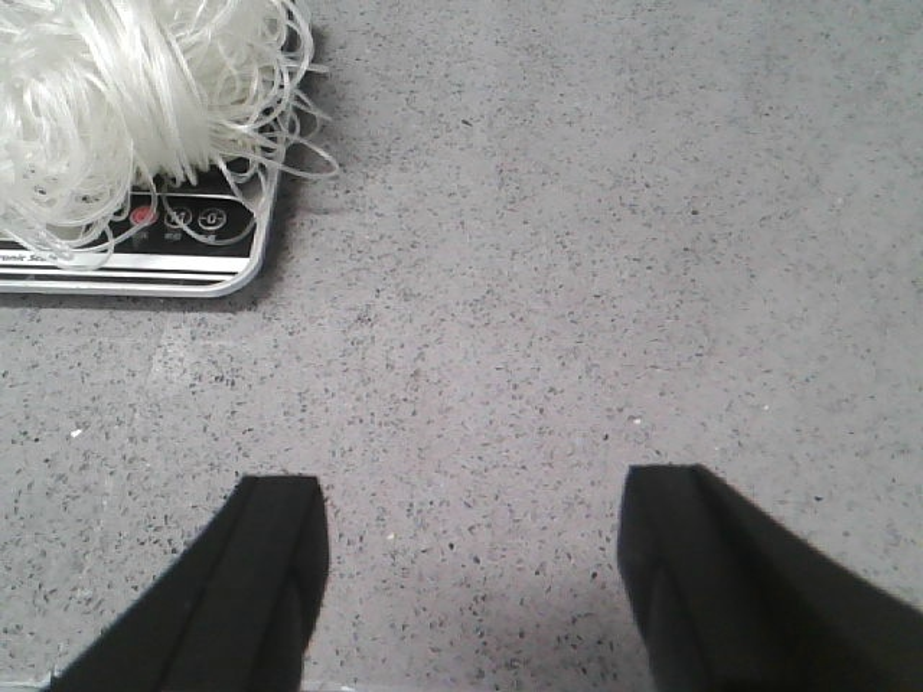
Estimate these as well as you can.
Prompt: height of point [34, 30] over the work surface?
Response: 90mm

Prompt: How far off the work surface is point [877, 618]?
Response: 186mm

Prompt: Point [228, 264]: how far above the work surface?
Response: 22mm

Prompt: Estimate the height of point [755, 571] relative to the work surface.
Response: 176mm

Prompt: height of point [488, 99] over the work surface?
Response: 0mm

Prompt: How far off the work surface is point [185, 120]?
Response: 65mm

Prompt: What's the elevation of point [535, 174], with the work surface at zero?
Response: 0mm

